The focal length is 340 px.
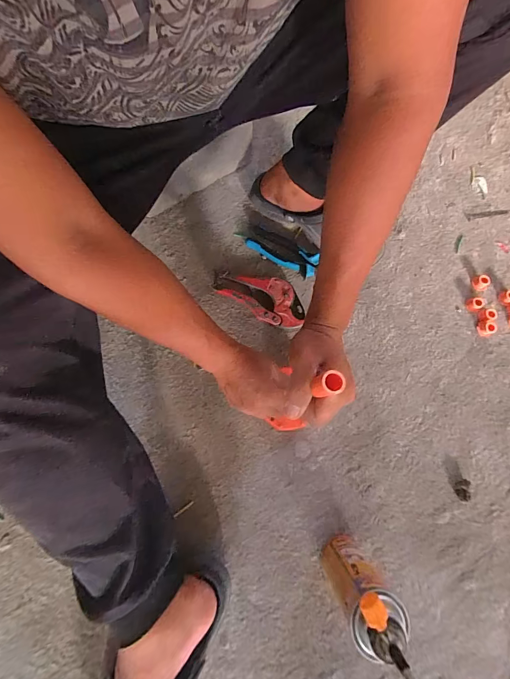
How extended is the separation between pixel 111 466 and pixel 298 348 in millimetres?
267

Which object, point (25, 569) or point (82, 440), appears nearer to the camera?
point (82, 440)

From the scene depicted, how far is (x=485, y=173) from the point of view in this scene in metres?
0.721

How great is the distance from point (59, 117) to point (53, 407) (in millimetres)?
285

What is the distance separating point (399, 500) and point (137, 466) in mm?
423

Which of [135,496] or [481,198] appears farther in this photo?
[481,198]

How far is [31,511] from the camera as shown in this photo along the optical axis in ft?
1.300

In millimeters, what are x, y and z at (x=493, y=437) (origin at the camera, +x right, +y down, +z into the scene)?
(424, 167, 622)

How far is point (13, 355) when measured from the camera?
34.7cm

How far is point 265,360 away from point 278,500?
10.08 inches

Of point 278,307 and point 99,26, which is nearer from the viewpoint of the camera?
point 99,26

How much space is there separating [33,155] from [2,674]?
70.9 cm

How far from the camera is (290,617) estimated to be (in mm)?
568

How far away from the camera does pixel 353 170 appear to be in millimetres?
293

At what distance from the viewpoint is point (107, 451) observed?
0.434 meters

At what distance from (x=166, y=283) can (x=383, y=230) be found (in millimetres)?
231

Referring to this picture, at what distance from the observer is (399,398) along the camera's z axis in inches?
24.74

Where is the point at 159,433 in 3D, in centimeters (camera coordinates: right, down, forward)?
(-16.2, 15.3, 61.7)

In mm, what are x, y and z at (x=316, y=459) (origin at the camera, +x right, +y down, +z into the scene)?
(106, 196, 608)

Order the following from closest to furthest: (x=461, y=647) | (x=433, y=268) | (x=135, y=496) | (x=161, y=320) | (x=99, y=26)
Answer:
(x=99, y=26) < (x=161, y=320) < (x=135, y=496) < (x=461, y=647) < (x=433, y=268)

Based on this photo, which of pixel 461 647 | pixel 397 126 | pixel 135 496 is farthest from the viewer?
pixel 461 647

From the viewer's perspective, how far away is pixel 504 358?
648mm

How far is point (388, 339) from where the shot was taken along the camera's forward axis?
2.134ft
